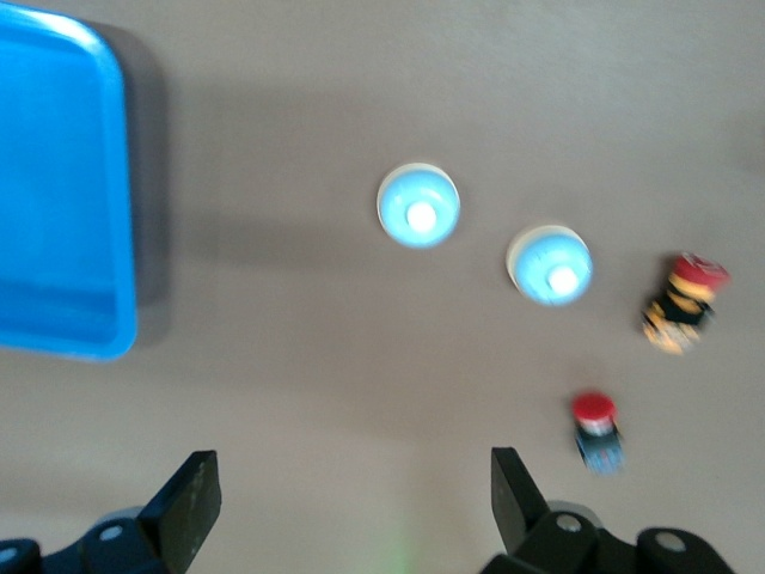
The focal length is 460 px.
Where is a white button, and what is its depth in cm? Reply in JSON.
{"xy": [421, 214], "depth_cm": 33.0}
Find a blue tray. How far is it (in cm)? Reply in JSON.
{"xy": [67, 284], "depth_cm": 39.9}
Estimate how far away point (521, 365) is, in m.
0.435
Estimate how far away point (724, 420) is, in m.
0.460
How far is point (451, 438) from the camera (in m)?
0.473
